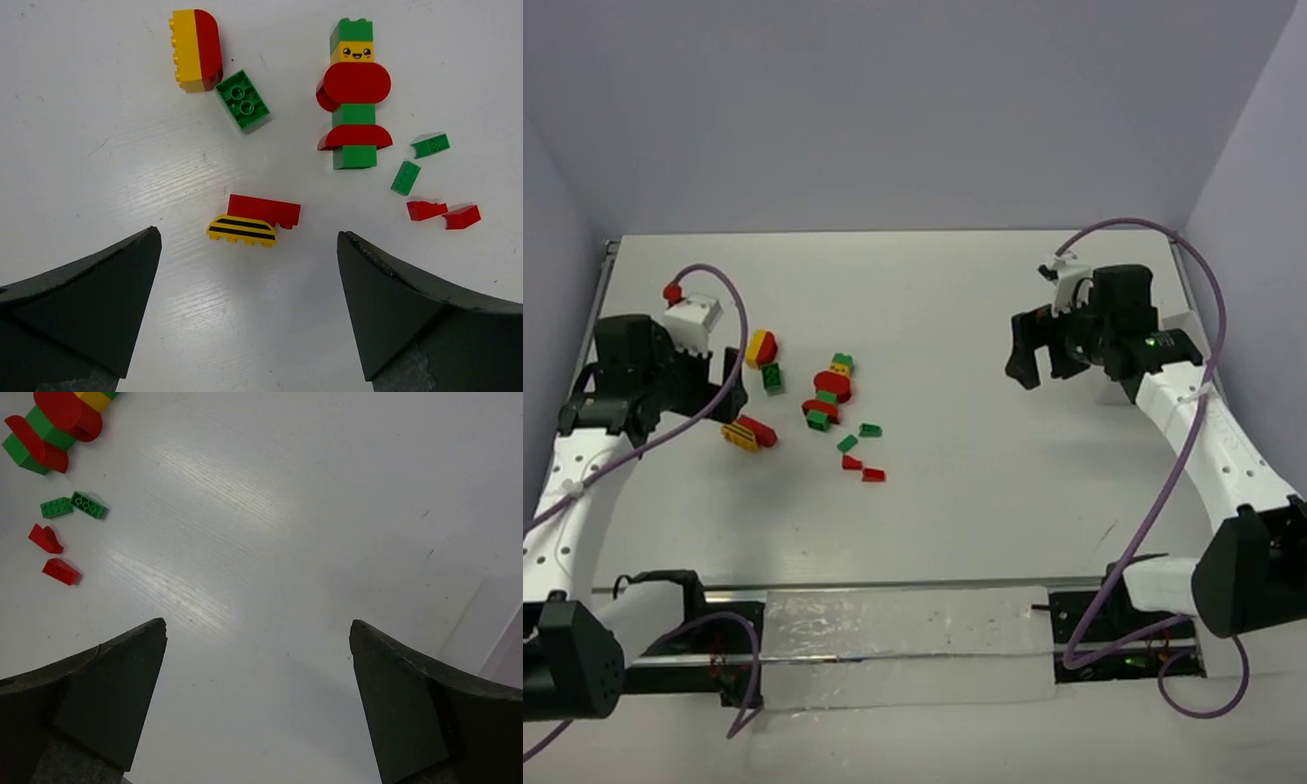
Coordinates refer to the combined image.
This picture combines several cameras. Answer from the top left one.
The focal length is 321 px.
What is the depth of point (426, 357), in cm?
7.0
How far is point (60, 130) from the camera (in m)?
0.301
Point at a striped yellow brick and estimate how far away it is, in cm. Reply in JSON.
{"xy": [241, 230], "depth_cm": 28.2}
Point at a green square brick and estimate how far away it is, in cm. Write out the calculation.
Location: (243, 100)
Edges: (228, 78), (256, 123)
Size in the image = sqrt((256 - 228)^2 + (123 - 78)^2) = 53 px
Physical size ≈ 4.7 cm
Depth = focal length * physical size / size in the image = 321 * 4.7 / 53 = 28.5 cm
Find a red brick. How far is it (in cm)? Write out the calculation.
Location: (263, 209)
Edges: (228, 206), (299, 217)
Size in the image = sqrt((299 - 228)^2 + (217 - 206)^2) = 72 px
Physical size ≈ 6.4 cm
Depth = focal length * physical size / size in the image = 321 * 6.4 / 72 = 28.5 cm
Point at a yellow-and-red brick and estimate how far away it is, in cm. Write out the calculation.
Location: (197, 49)
Edges: (173, 52), (220, 47)
Size in the image = sqrt((220 - 173)^2 + (52 - 47)^2) = 47 px
Physical size ≈ 4.2 cm
Depth = focal length * physical size / size in the image = 321 * 4.2 / 47 = 28.7 cm
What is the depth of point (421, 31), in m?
0.326
